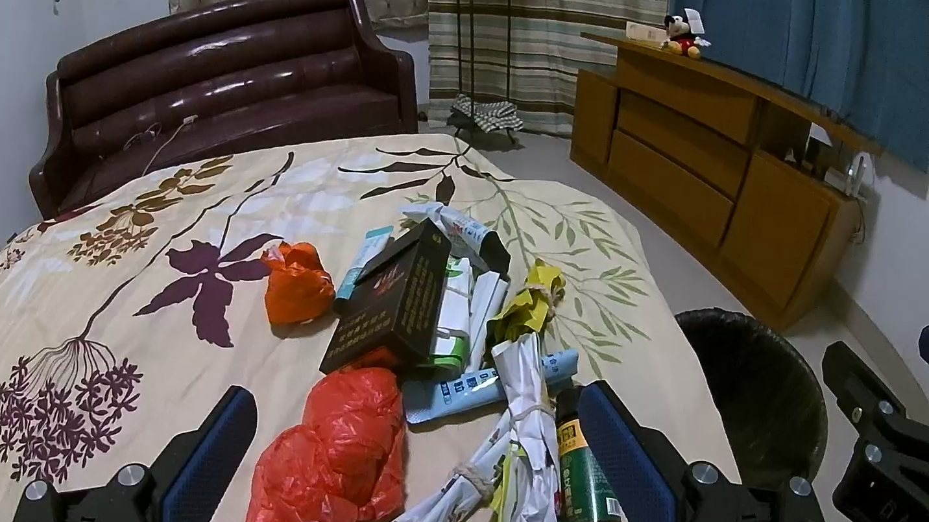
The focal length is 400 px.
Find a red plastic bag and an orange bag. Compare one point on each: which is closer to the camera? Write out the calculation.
Red plastic bag: pixel (332, 471), depth ≈ 12.3 cm
Orange bag: pixel (300, 290), depth ≈ 21.6 cm
Depths: 12.3 < 21.6
Answer: red plastic bag
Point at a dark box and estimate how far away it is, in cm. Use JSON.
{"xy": [386, 325], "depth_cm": 16.8}
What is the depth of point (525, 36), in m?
1.850
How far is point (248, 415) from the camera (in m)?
0.103
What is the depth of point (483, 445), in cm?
15.5
